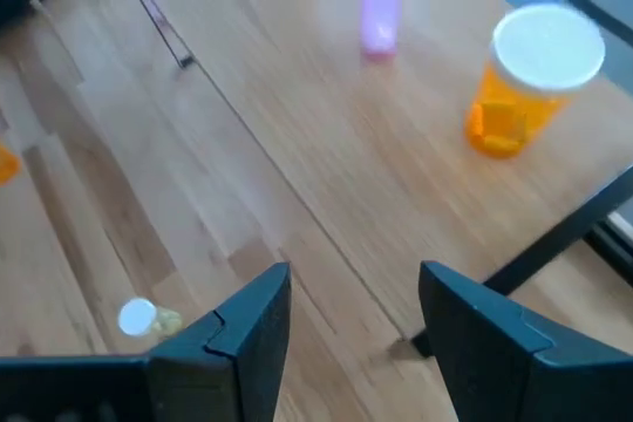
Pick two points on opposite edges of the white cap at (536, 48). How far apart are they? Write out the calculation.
Actual size ≈ 4.6 cm
Edges: (491, 48), (604, 48)
Apparent size = 604 - 491 = 113 px
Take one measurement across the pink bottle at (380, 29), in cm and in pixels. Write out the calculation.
Actual size ≈ 2.2 cm
Edges: (361, 29), (396, 29)
Apparent size = 396 - 361 = 35 px
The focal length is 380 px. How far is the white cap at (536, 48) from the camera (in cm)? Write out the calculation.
Distance from the camera = focal length * actual size / apparent size = 380 * 4.6 / 113 = 15.5 cm
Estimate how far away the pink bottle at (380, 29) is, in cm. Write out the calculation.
Distance from the camera = focal length * actual size / apparent size = 380 * 2.2 / 35 = 23.9 cm
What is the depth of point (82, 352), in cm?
33.9
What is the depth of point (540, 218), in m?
0.203
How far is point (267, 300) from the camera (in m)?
0.078
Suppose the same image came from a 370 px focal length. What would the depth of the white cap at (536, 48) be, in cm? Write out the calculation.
Distance from the camera = focal length * actual size / apparent size = 370 * 4.6 / 113 = 15.1 cm
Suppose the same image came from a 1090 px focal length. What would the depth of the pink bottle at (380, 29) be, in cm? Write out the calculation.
Distance from the camera = focal length * actual size / apparent size = 1090 * 2.2 / 35 = 68.5 cm
